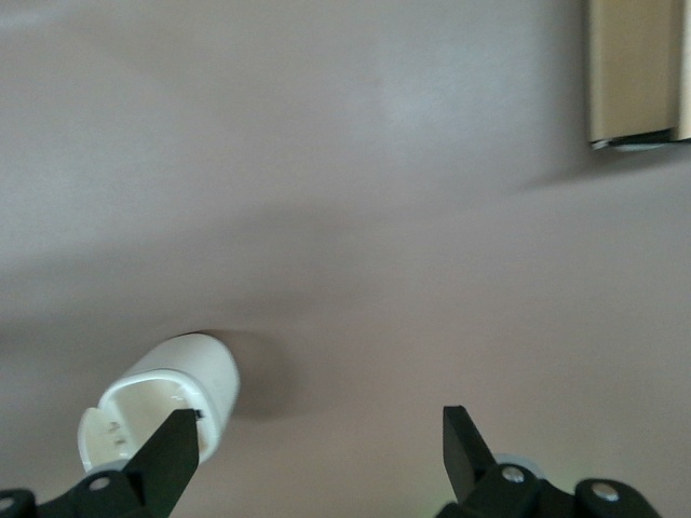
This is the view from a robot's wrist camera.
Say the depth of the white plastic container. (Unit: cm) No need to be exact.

about 50 cm

